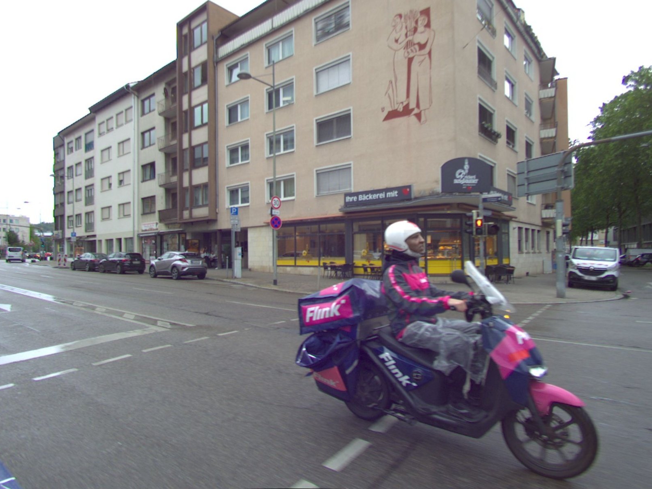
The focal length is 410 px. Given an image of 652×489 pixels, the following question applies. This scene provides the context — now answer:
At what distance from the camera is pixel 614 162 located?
1791 inches

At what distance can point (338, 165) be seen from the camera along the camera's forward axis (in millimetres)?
21831

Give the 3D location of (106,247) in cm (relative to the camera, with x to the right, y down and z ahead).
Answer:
(-2259, 31, 4030)

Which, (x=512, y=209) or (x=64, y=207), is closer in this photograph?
(x=512, y=209)

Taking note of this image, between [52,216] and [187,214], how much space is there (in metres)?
31.9

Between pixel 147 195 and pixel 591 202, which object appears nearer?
pixel 147 195

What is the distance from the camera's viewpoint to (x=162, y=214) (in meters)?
32.2

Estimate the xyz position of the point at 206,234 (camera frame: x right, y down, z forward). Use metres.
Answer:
(-9.89, -0.83, 32.80)

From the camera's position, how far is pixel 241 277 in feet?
71.1

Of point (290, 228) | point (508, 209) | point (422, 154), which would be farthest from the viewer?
point (290, 228)

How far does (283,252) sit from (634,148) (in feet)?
117

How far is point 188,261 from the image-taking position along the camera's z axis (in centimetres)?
2131

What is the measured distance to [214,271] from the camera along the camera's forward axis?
2879cm

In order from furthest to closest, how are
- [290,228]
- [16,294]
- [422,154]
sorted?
[290,228]
[422,154]
[16,294]

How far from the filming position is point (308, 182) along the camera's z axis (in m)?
23.1

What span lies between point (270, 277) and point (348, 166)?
286 inches

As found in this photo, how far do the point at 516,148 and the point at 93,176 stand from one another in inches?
1591

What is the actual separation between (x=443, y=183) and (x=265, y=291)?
326 inches

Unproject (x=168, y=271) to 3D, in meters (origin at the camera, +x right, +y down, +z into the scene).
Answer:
(-8.61, 1.44, 21.66)

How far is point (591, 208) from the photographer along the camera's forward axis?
78171 millimetres

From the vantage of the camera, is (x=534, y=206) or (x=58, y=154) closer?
(x=534, y=206)

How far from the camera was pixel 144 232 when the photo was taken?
35079mm

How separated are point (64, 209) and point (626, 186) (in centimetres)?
6973
